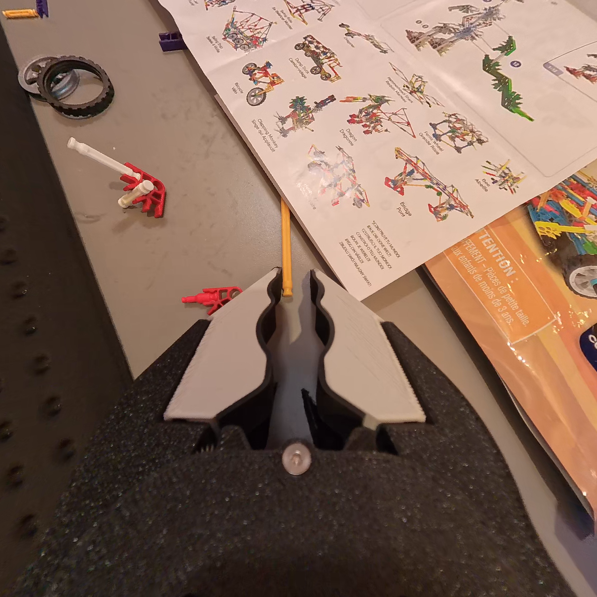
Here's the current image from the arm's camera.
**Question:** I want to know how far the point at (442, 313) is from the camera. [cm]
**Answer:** It's about 14.9 centimeters away.

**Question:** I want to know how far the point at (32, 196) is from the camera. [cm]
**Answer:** It's about 15.0 centimeters away.

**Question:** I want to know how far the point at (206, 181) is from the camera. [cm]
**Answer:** It's about 16.9 centimeters away.

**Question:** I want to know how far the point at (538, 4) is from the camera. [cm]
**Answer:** It's about 19.5 centimeters away.

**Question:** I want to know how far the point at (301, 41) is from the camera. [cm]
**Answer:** It's about 17.8 centimeters away.

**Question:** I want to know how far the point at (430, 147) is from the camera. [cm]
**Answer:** It's about 15.4 centimeters away.

